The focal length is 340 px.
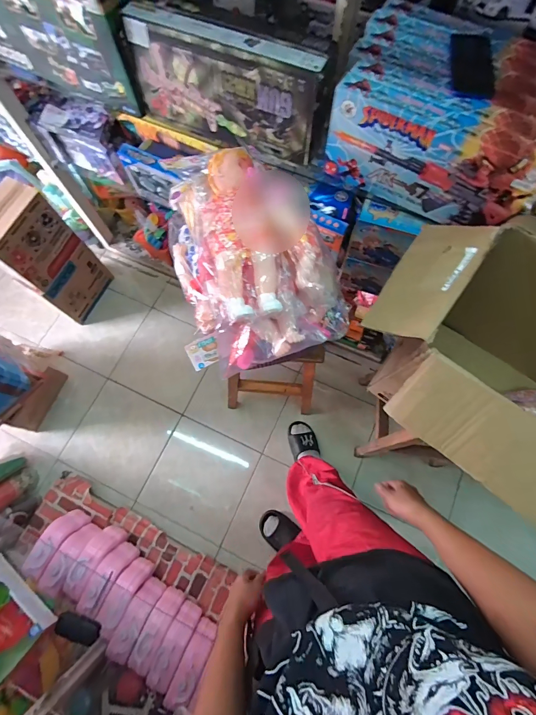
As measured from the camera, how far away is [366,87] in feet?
2.049

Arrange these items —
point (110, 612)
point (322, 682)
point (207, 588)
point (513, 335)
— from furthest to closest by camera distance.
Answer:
point (207, 588), point (110, 612), point (513, 335), point (322, 682)

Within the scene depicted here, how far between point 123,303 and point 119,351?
24.2 cm

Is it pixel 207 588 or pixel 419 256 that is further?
pixel 207 588

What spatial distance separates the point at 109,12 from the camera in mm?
660

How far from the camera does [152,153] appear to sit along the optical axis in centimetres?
103.2

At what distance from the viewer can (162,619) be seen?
105.2cm

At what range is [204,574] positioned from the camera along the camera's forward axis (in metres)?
1.251

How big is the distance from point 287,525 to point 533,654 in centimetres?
101.5

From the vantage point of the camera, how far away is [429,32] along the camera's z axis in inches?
26.54

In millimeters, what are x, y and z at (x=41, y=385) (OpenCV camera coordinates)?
(-902, 113, 1352)

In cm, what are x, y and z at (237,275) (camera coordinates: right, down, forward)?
(-4.6, -12.4, 51.2)

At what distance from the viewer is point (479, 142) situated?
1.930ft

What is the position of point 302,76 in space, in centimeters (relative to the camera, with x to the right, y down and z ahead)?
(6.6, -53.0, 63.9)

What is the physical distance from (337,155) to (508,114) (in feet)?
1.022

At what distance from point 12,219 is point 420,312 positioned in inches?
50.43

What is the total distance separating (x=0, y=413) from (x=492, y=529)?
1856 millimetres

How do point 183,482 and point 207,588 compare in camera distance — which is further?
point 183,482

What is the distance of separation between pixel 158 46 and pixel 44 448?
144.5cm

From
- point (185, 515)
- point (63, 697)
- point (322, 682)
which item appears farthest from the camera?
point (185, 515)

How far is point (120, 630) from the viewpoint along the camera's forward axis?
3.447 feet

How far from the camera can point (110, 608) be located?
3.473ft
